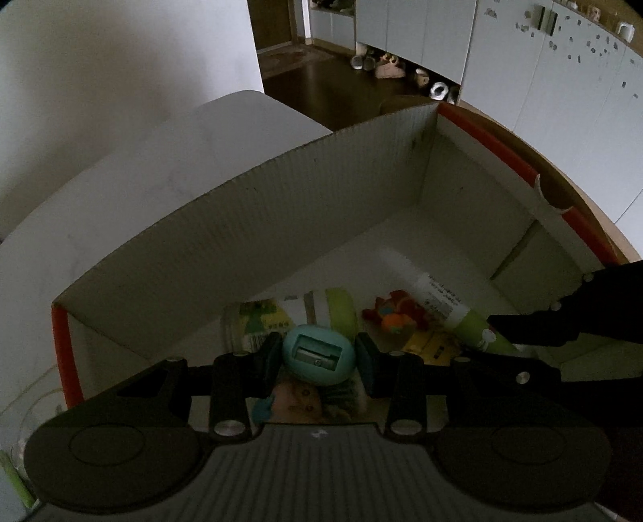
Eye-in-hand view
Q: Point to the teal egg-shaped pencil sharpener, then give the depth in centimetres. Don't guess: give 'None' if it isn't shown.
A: (318, 358), 13.4 cm
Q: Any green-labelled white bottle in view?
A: Yes
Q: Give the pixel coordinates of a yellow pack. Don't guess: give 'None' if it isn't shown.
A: (432, 347)
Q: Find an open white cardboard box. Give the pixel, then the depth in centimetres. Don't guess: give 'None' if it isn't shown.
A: (249, 229), 17.1 cm
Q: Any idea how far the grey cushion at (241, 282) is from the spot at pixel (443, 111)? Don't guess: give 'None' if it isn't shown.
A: None
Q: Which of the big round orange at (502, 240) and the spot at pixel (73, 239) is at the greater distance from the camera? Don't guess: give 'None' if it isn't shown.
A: None
